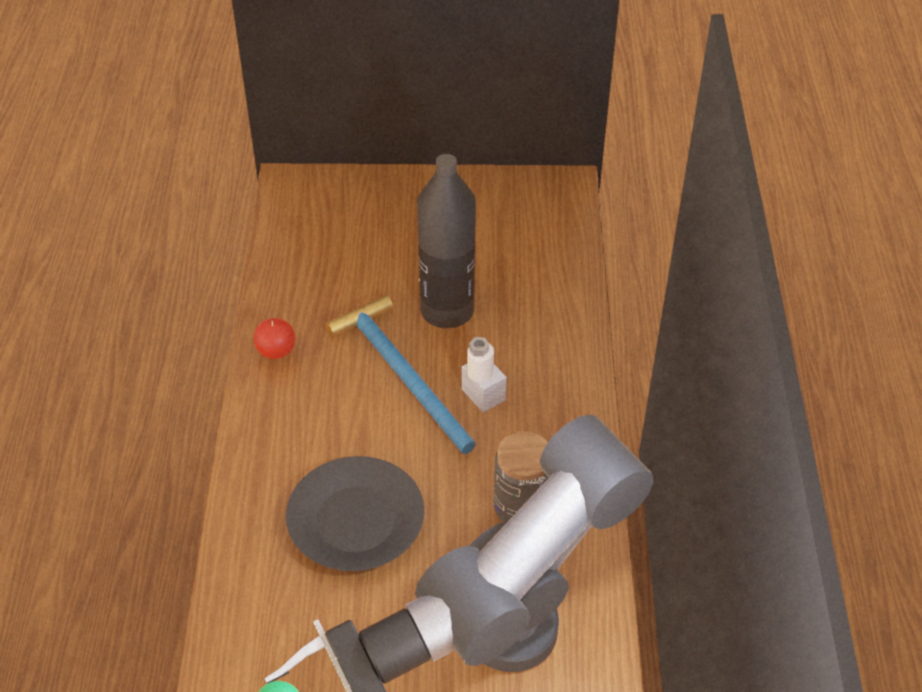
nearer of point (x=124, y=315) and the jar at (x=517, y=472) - the jar at (x=517, y=472)
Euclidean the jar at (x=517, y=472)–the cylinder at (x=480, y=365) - 0.22 meters
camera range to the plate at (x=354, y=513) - 1.93 meters
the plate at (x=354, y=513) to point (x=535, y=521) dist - 0.41 meters
